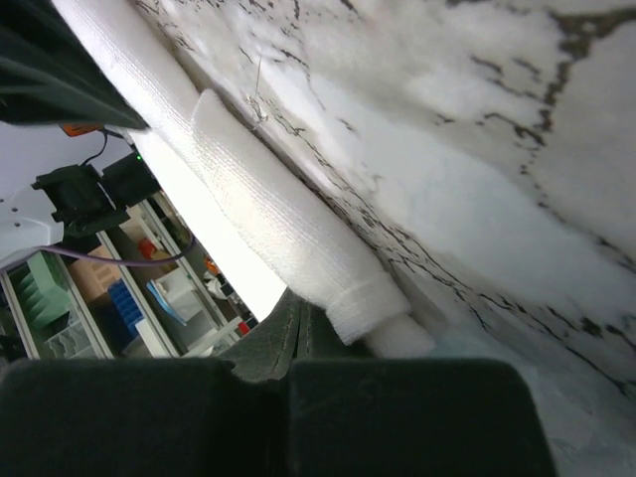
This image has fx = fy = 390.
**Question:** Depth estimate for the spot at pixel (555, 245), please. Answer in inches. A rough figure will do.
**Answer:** The depth of the spot at pixel (555, 245) is 2 in.

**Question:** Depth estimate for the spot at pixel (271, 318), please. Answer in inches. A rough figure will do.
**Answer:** The depth of the spot at pixel (271, 318) is 4 in.

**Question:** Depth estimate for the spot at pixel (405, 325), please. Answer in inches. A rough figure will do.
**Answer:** The depth of the spot at pixel (405, 325) is 4 in.

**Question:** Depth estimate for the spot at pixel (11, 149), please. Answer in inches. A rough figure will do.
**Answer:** The depth of the spot at pixel (11, 149) is 27 in.

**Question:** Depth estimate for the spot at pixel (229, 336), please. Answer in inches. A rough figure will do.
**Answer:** The depth of the spot at pixel (229, 336) is 85 in.

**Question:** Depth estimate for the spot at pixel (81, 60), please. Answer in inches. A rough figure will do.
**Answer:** The depth of the spot at pixel (81, 60) is 7 in.

